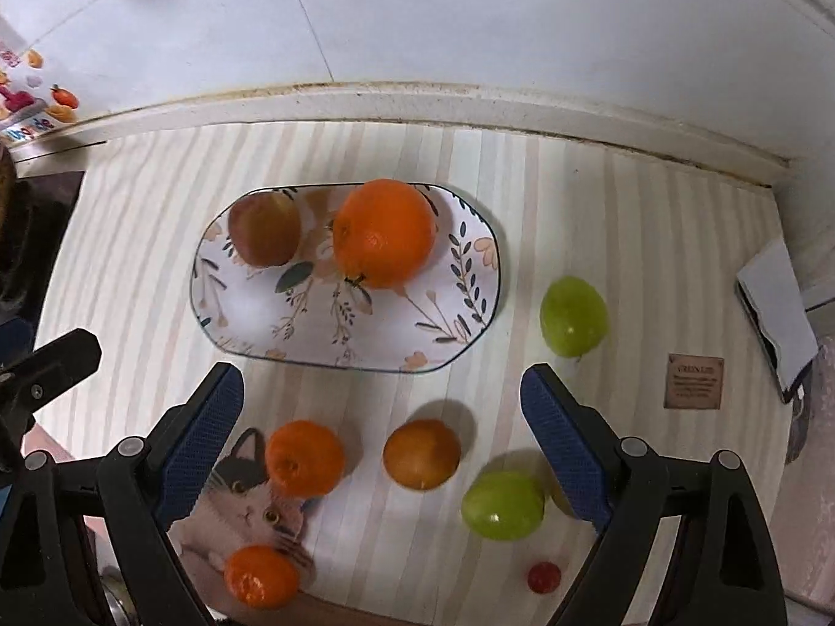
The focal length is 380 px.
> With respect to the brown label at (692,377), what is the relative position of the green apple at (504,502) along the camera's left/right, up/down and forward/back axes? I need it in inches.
left by 7.6 in, then down by 2.4 in, then back by 1.3 in
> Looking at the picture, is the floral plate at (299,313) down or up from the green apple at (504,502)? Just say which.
up
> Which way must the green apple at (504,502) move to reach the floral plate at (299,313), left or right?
left
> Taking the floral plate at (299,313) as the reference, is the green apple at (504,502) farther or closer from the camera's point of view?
closer
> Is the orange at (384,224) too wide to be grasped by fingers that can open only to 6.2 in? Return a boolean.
false
